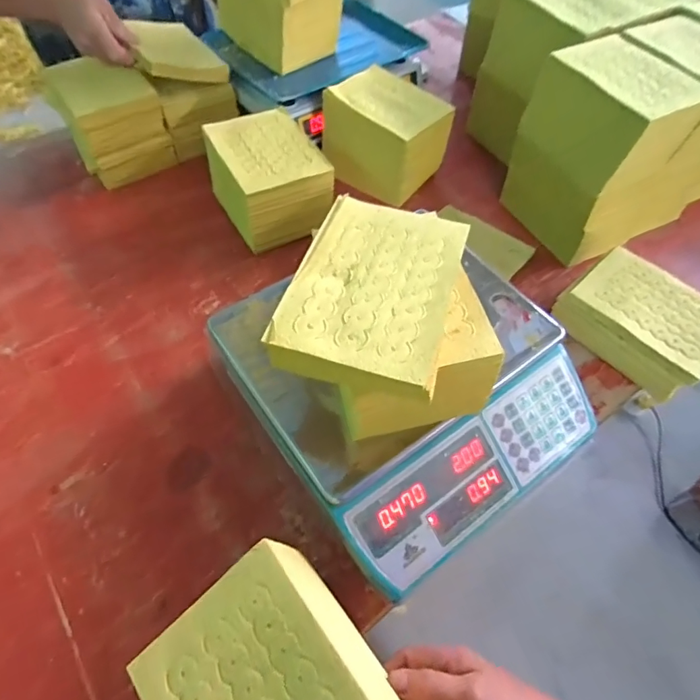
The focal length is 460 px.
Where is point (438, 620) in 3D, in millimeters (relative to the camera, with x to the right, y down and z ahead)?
(250, 762, 1287)

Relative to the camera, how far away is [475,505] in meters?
0.432

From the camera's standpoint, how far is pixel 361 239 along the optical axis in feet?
1.226

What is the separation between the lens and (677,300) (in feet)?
1.770

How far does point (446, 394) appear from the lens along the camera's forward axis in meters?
0.351

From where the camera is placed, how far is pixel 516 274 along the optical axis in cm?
62.2

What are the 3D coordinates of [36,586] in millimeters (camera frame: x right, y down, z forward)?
(-291, 219, 423)

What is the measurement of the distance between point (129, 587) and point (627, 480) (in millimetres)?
1437

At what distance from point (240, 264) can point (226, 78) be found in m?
0.298

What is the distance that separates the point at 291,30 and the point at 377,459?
0.626 metres

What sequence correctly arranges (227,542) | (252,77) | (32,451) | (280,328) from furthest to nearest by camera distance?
(252,77) > (32,451) > (227,542) > (280,328)

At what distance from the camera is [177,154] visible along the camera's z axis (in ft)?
2.401

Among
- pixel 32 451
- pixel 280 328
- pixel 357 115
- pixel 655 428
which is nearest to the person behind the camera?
pixel 280 328

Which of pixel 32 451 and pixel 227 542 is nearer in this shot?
pixel 227 542

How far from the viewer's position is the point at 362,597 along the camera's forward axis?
430 mm

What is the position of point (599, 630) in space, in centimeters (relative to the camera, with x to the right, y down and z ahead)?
(66.4, 74.6, 121.3)

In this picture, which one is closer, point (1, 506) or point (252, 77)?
point (1, 506)

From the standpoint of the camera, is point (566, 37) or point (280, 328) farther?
point (566, 37)

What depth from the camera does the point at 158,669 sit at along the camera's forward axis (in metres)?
0.301

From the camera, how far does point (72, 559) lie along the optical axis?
434 millimetres

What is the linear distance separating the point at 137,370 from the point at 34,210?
34.5cm

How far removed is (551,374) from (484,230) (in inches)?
11.63

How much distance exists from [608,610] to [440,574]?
448 millimetres
